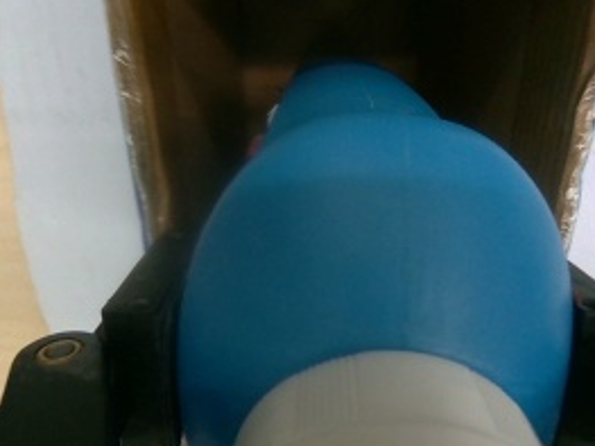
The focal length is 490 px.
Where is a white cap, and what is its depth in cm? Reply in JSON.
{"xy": [385, 422], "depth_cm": 5.0}
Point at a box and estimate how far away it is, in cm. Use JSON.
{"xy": [489, 26], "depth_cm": 15.3}
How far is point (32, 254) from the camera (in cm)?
30.6
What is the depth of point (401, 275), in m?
0.06
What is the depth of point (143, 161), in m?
0.11
